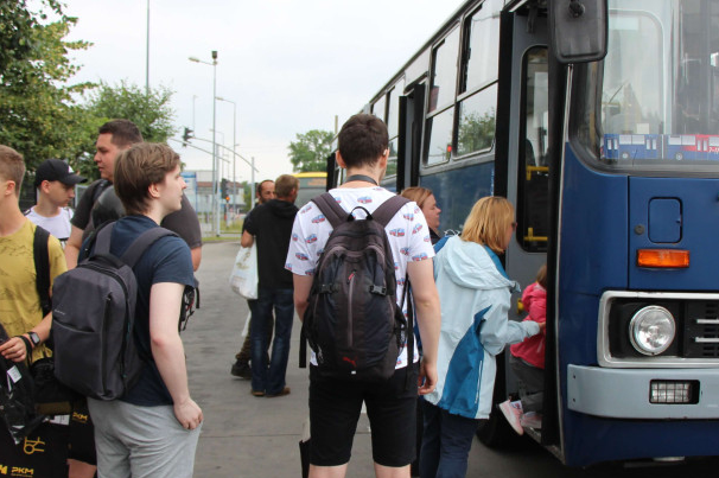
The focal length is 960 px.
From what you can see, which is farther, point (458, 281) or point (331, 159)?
point (331, 159)

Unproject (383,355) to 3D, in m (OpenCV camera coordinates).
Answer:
(0.08, 0.41, 3.33)

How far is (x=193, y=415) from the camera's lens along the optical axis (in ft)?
11.1

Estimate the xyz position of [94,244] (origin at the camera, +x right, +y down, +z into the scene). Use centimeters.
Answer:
(-97, 2, 354)

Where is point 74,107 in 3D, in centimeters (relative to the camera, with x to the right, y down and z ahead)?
(-387, -178, 1324)

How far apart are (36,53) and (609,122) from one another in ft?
28.8

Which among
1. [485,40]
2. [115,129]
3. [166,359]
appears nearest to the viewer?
[166,359]

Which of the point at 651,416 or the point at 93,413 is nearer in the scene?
the point at 93,413

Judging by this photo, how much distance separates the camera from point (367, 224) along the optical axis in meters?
3.43

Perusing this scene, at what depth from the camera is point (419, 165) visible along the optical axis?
870cm

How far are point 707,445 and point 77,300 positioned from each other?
9.24ft

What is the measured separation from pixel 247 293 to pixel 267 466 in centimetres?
303

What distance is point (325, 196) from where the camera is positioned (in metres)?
3.57

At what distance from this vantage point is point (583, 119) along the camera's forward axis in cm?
446

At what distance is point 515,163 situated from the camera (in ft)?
19.2

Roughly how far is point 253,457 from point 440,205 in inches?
105

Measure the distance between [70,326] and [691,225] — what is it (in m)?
2.63

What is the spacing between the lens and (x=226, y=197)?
70.6 metres

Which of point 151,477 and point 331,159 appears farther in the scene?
point 331,159

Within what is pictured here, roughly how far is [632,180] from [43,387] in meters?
2.62

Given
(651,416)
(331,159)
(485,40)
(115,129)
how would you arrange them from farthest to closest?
(331,159)
(485,40)
(115,129)
(651,416)

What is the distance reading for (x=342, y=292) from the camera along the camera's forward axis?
331 centimetres

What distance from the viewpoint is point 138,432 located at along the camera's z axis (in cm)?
337
